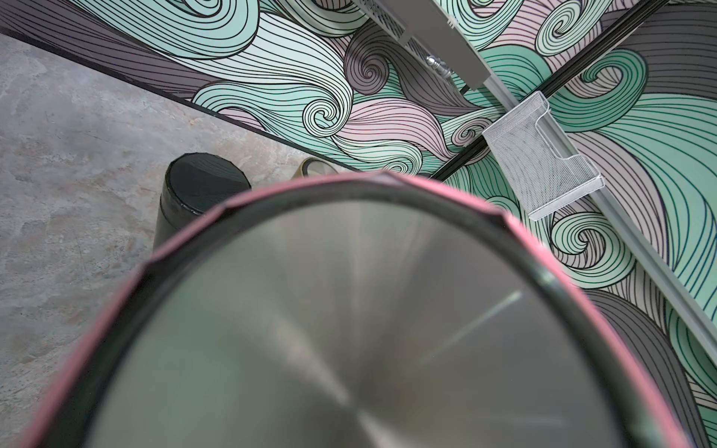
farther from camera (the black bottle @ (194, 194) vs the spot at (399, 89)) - the spot at (399, 89)
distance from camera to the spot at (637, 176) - 53.7 centimetres
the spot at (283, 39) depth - 49.5 centimetres
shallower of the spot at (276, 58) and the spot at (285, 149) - the spot at (276, 58)
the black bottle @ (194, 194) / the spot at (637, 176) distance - 81.3 centimetres
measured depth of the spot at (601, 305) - 56.0 centimetres
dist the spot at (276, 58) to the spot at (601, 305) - 86.8 centimetres
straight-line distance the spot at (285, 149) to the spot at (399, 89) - 31.9 centimetres
